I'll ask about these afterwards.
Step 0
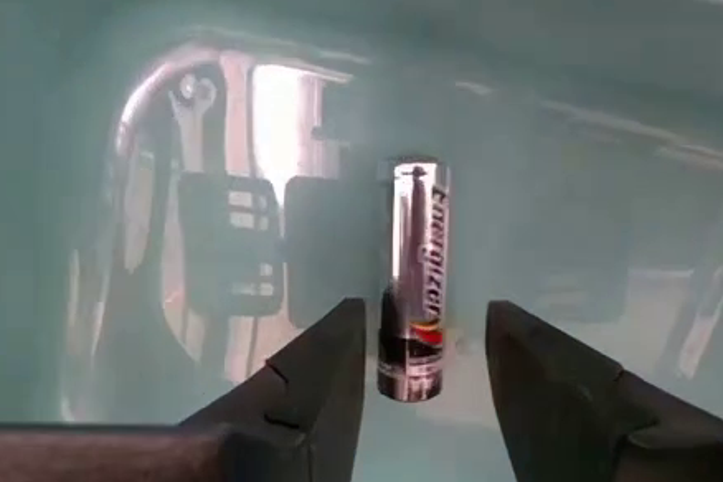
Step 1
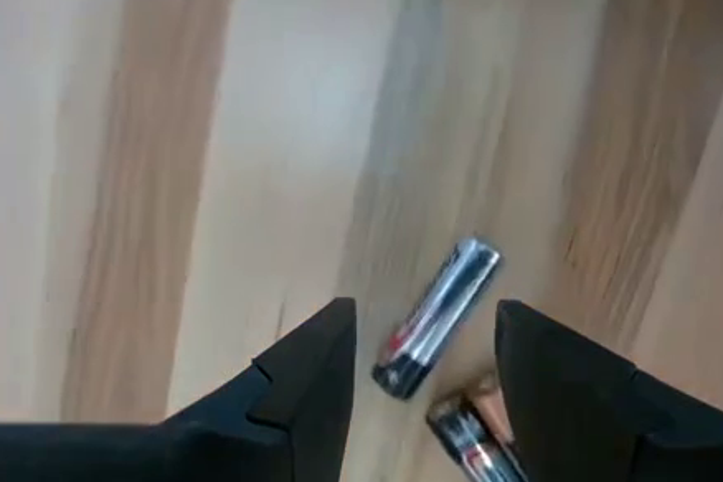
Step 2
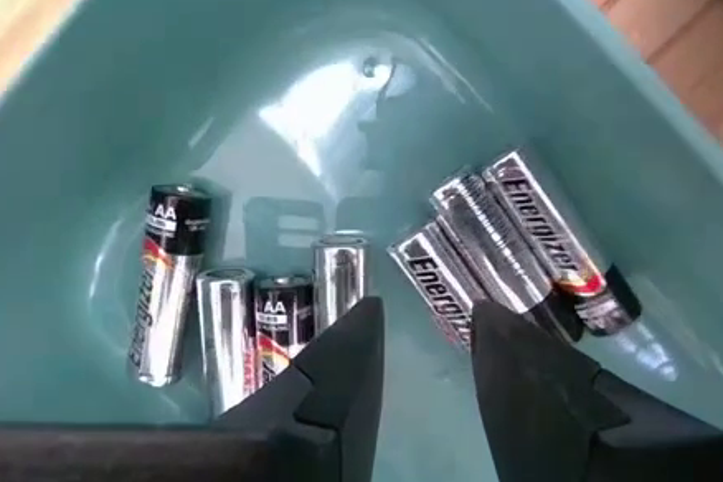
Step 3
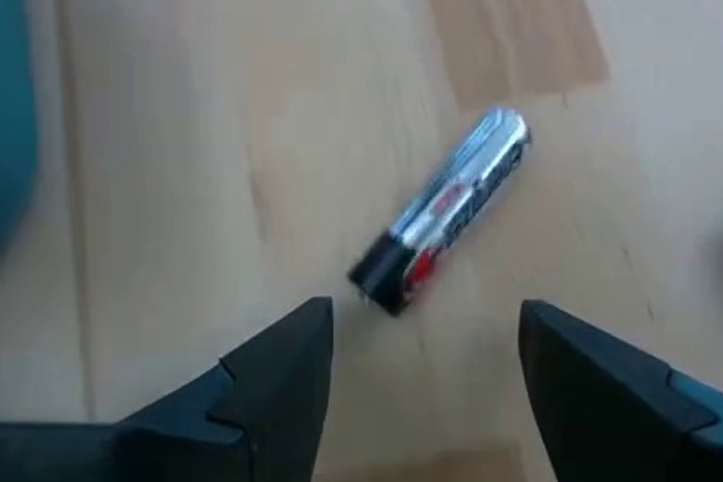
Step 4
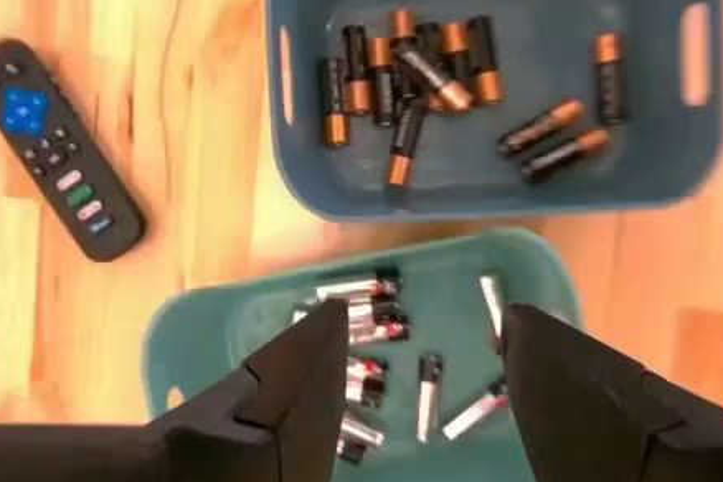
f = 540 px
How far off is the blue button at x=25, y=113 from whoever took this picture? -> around 11.8 inches
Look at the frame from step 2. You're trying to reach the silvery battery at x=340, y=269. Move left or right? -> left
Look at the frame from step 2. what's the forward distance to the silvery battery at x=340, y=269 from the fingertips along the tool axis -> around 0.7 inches
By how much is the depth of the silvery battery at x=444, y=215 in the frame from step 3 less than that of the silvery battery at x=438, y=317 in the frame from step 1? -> 1.5 inches
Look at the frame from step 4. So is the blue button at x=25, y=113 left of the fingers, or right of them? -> left
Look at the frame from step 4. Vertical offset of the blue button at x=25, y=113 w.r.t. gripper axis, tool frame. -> 0.7 inches up
